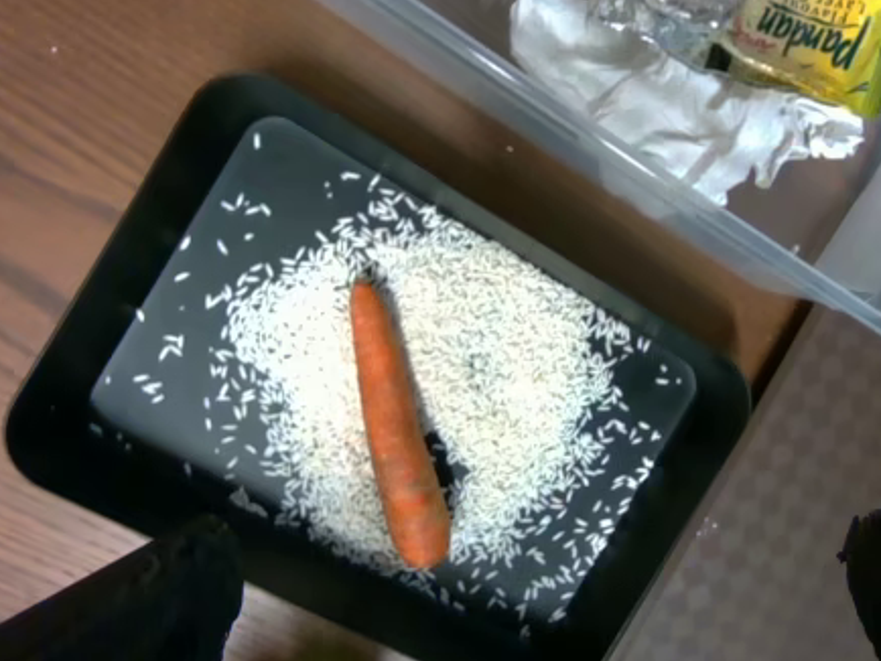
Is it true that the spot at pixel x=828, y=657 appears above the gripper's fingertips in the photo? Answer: No
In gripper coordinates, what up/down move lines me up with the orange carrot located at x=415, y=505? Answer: Down: 13.2 cm
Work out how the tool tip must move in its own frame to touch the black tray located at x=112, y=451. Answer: Left: 19.1 cm, down: 11.1 cm, forward: 16.6 cm
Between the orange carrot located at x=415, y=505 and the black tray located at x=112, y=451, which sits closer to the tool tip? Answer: The orange carrot
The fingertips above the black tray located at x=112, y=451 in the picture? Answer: No
